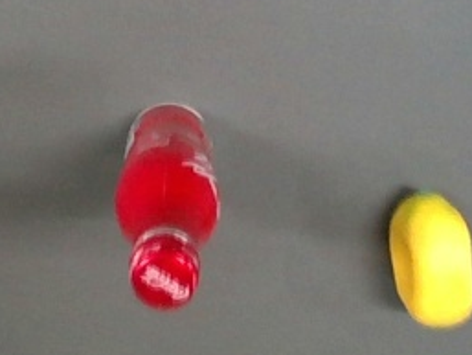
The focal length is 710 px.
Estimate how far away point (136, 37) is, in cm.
42.7
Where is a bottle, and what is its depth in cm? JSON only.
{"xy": [168, 192], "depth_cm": 31.4}
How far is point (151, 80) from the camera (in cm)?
43.5
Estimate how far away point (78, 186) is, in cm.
45.6
